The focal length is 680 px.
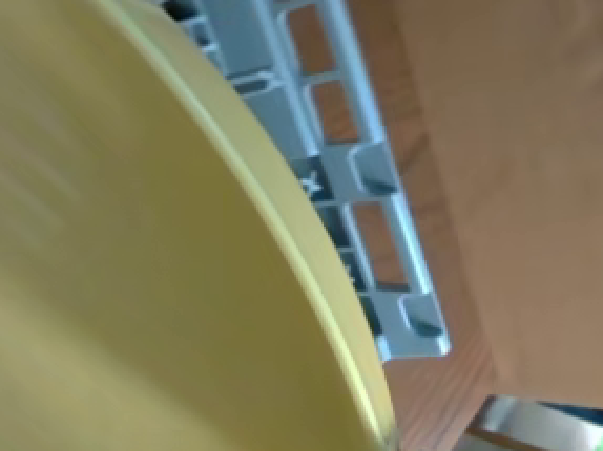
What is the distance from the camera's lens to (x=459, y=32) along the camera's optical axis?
52.3cm

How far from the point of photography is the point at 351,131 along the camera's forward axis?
37.4 cm

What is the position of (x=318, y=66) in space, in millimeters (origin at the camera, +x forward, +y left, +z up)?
(365, -10, 83)

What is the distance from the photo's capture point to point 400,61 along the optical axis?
561mm

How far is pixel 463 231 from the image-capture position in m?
0.604

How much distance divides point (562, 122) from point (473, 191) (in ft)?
0.339

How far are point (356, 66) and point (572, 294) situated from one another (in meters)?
0.324

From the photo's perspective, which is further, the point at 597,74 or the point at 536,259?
the point at 536,259

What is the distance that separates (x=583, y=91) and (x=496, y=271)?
0.609 feet

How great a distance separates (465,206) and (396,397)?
0.581ft

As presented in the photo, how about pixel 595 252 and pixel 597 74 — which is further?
pixel 595 252

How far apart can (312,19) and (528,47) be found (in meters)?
0.212

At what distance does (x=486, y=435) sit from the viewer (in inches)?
93.27

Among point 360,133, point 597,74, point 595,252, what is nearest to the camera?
point 360,133

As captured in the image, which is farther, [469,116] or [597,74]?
[469,116]

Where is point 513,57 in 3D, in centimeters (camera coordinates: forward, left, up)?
(50.2, -16.0, 12.6)

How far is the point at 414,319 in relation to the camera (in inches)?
16.06

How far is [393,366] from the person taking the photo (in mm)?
537

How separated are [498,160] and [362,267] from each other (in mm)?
203

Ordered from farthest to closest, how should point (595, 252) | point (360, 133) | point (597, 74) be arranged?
point (595, 252) → point (597, 74) → point (360, 133)

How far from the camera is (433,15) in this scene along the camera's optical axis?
0.530m

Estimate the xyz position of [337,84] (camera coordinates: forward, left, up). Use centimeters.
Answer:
(36.6, -2.0, 7.4)

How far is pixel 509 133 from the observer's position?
0.531 m
